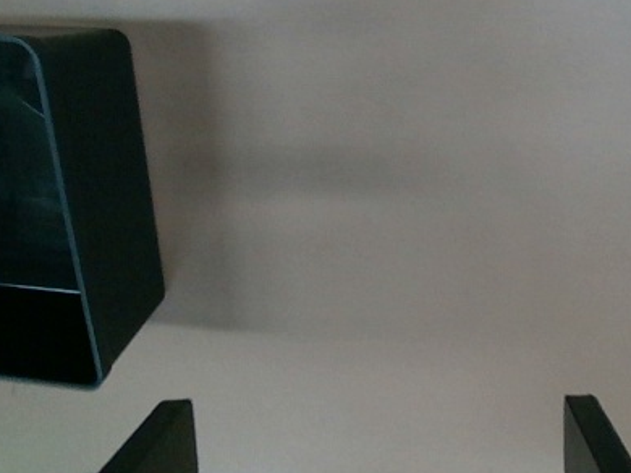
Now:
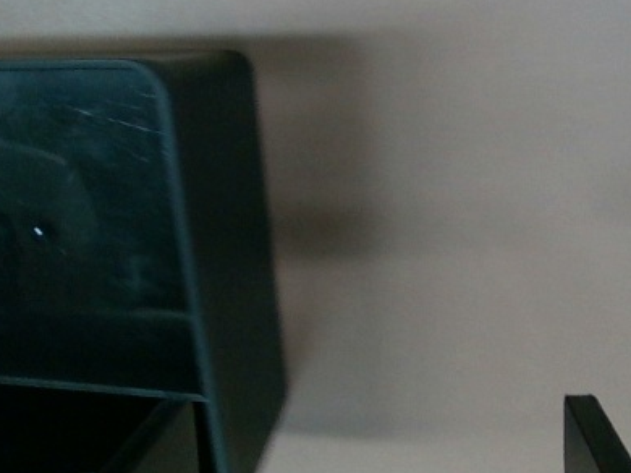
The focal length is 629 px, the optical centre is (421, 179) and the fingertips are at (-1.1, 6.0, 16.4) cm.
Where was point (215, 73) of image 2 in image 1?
[88, 47]
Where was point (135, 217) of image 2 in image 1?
[44, 152]
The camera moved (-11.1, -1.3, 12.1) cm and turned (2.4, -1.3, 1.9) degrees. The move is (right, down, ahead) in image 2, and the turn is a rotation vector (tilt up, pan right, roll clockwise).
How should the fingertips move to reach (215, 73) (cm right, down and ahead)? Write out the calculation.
Same point in image 1: (88, 47)
Lens distortion: small
Without the rotation = (88, 47) rotated by (-2.4, 1.3, -1.9) degrees = (105, 86)
Parallax in x = 105 - 215 = -110 px
Pixels from centre = 105 - 421 = -316 px
Depth = (focal length · move right - pixels from centre · move ahead) / parallax = (629 · (-11.1) - (-316) · 12.1) / (-110) = (-6981.9 - (-3823.6)) / (-110) = -3158.3 / (-110) = 28.7 cm
Right of the camera = (x - centre x) · depth / focal length = (215 - 421) · 28.7 / 629 = -9.4 cm
Down from the camera = (y - centre y) · depth / focal length = (73 - 179) · 28.7 / 629 = -4.8 cm
From the fingertips = (right, down, depth) - fingertips = (-9.4, -4.8, 28.7) - (-1.1, 6.0, 16.4) = (-8.3, -10.8, 12.3) cm
Between the fingers? no
